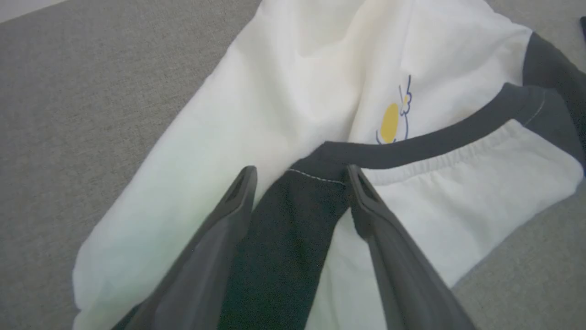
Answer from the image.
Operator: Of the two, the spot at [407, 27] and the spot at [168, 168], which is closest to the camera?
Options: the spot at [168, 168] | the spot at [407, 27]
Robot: the spot at [168, 168]
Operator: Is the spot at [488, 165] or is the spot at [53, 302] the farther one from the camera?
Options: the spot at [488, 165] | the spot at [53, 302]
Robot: the spot at [488, 165]
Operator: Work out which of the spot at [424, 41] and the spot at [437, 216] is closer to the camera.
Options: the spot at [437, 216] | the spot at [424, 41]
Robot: the spot at [437, 216]
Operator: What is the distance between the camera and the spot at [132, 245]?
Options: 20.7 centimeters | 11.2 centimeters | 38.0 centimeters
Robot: 11.2 centimeters
